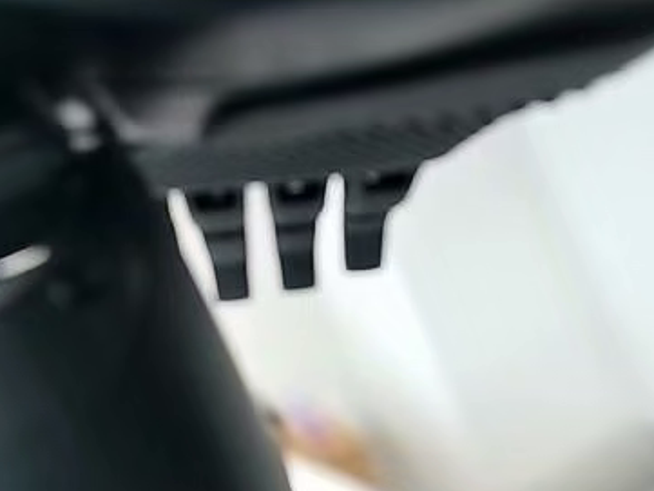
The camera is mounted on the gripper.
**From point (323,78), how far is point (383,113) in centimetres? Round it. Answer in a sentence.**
The distance from point (323,78) to point (383,113) is 1 cm.

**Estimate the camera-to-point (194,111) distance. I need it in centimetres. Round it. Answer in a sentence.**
Measured from the camera, point (194,111) is 6 cm away.

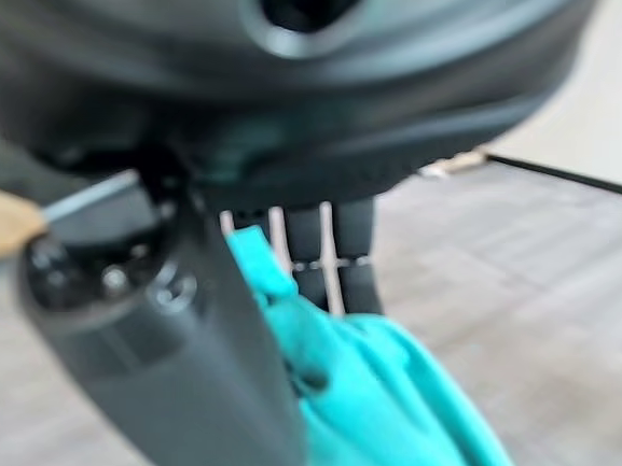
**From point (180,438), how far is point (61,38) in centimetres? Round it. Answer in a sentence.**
The distance from point (180,438) to point (61,38) is 7 cm.

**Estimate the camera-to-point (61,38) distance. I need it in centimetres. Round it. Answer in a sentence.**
Measured from the camera, point (61,38) is 4 cm away.

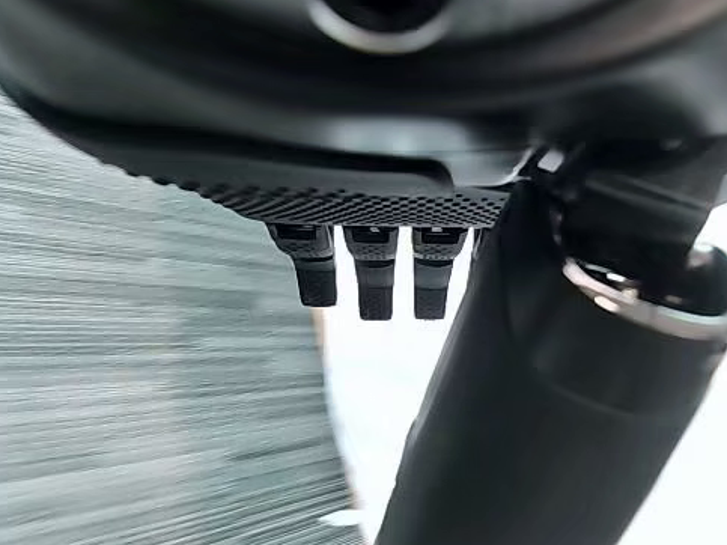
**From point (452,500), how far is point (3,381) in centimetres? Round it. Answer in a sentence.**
The distance from point (452,500) to point (3,381) is 61 cm.

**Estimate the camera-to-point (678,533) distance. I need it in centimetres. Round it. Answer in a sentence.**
Measured from the camera, point (678,533) is 18 cm away.

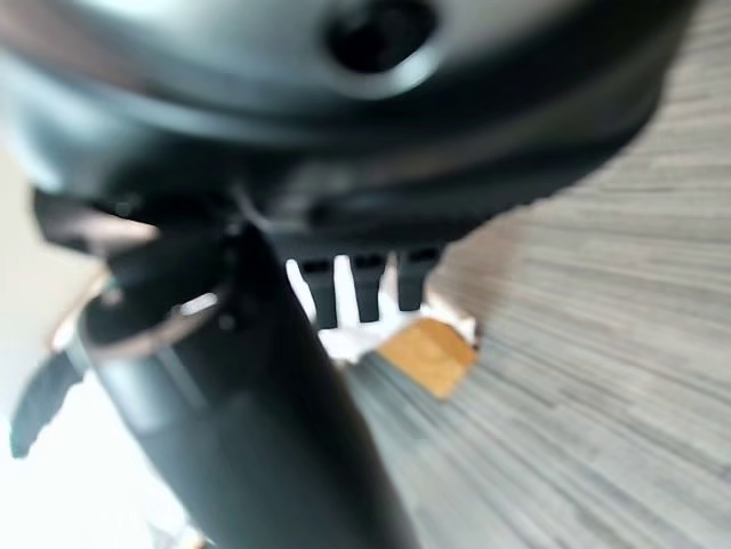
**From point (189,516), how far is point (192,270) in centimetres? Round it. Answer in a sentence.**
The distance from point (189,516) to point (192,270) is 5 cm.

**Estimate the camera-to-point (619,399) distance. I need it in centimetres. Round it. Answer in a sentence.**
Measured from the camera, point (619,399) is 60 cm away.

